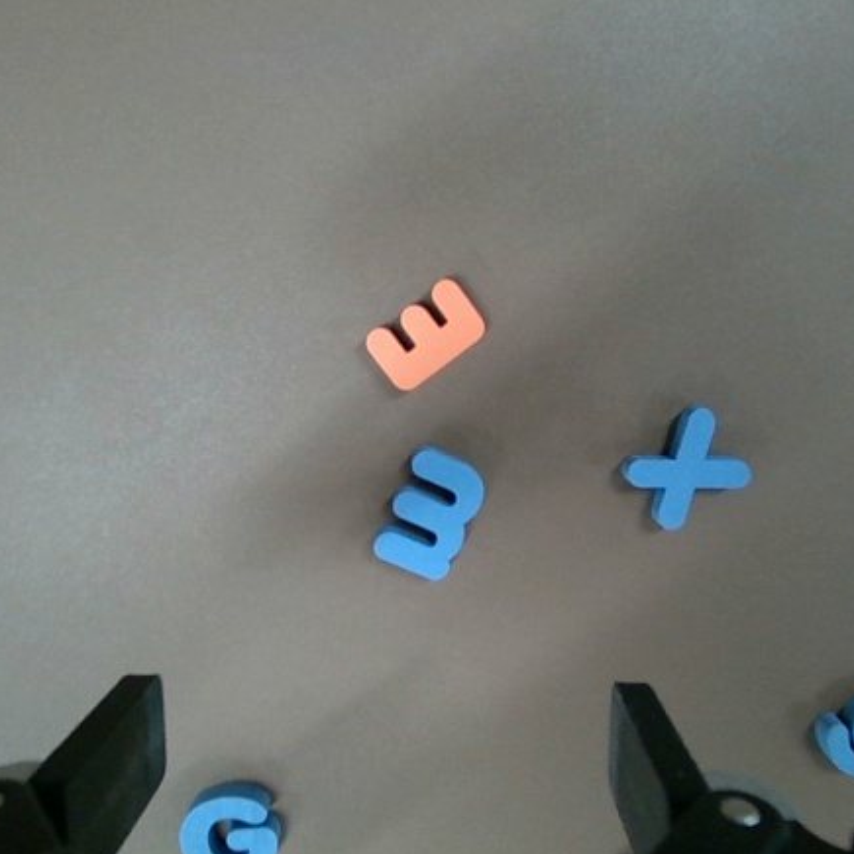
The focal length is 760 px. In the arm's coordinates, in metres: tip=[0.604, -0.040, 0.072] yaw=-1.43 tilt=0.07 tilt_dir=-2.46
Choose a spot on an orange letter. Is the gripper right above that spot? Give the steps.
Orange letter: pixel (436, 340)
Spot straight below the gripper: (394, 592)
Gap right in the image: about 0.014 m
Gap up in the image: about 0.079 m
Image right, in the arm's axes = (cos(yaw), sin(yaw)) = (cos(-1.43), sin(-1.43)) = (0.140, -0.990)
Image up, in the arm's axes = (-sin(yaw), cos(yaw)) = (0.990, 0.140)
Move = gap right * image right + gap up * image up = 0.014 * (0.140, -0.990) + 0.079 * (0.990, 0.140) = (0.080, -0.003) m
Goal = tip + move = (0.604, -0.040) + (0.080, -0.003) = (0.684, -0.043) m
Distance to move = sqrt(0.080^2 + (-0.003)^2) = 0.080 m
Lined up (within 0.02 m)? 0.080 >= 0.02, so no
